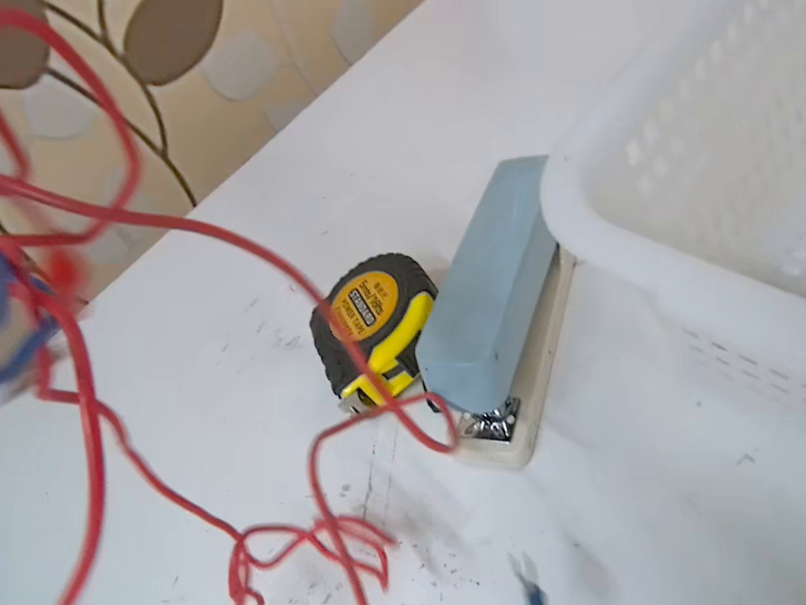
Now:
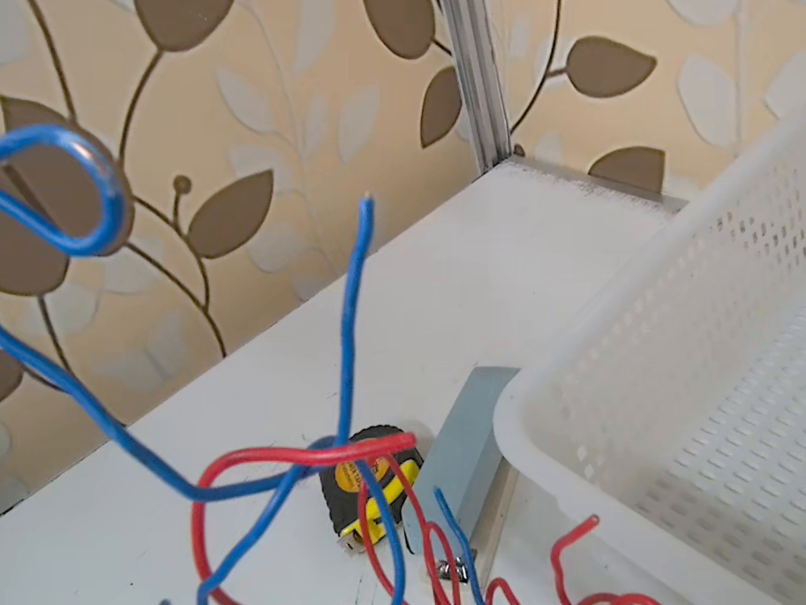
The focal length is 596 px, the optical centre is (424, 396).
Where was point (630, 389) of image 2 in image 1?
[731, 147]
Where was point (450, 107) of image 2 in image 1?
out of view
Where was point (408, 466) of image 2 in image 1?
[420, 301]
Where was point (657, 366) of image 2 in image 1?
[767, 113]
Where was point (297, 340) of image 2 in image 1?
[275, 176]
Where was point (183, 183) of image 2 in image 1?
out of view
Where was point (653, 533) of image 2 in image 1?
out of view
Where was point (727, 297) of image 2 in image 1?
out of view
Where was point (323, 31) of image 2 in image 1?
out of view
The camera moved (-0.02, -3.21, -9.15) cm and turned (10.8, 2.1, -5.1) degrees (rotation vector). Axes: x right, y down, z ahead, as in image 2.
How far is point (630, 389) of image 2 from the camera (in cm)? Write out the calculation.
In image 1: (731, 147)
Lens distortion: small, but non-square pixels can throw off triangulation
Estimated depth ≈ 34.8 cm
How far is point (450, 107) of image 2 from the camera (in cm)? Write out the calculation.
In image 1: out of view, so can't triangulate
Estimated depth ≈ 71.7 cm
